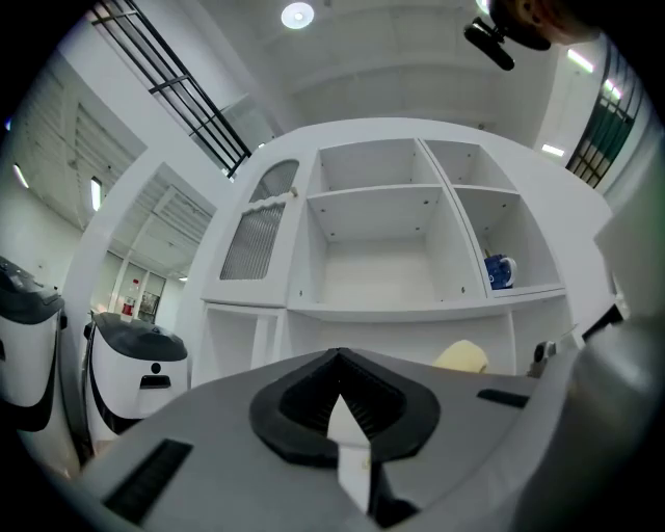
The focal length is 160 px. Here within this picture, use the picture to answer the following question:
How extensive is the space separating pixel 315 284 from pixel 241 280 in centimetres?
21.3

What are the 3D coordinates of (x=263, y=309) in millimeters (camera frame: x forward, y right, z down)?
(321, -160, 88)

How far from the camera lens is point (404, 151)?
516mm

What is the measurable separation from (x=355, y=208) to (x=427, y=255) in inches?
12.39

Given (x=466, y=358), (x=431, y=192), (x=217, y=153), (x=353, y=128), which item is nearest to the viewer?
(x=466, y=358)

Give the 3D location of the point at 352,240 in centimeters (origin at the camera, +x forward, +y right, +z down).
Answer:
(62.0, 6.7, -11.5)

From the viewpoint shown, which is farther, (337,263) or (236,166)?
(236,166)

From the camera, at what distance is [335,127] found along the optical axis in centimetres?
131.9

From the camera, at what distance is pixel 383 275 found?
542mm

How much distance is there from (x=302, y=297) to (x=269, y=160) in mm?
647

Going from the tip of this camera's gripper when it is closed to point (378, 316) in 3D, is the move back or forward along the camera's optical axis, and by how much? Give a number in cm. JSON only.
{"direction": "forward", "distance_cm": 23.4}

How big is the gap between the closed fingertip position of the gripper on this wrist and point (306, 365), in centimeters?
3.8

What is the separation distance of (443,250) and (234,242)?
24.53 inches

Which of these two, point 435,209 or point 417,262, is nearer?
point 435,209

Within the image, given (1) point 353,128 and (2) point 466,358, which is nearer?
(2) point 466,358

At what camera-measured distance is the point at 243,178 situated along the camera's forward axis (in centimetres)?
149.7

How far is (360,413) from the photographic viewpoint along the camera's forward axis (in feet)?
0.264

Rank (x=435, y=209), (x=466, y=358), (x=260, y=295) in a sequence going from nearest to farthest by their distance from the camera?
(x=466, y=358) < (x=260, y=295) < (x=435, y=209)

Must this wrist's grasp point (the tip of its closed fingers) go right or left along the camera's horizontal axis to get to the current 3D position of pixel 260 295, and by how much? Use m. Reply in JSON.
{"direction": "left", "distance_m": 0.176}

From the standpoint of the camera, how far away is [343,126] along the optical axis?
1273 mm

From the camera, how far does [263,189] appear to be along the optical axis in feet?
1.672

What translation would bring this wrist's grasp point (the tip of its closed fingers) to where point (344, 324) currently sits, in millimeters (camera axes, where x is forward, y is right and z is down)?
(405, 21, 136)

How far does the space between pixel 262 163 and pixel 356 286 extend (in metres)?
0.696

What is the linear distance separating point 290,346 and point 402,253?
48.2 centimetres

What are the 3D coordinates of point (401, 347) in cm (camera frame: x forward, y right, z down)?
(44.2, 20.6, 24.8)

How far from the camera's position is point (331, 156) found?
0.576 m

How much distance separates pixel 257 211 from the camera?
462 mm
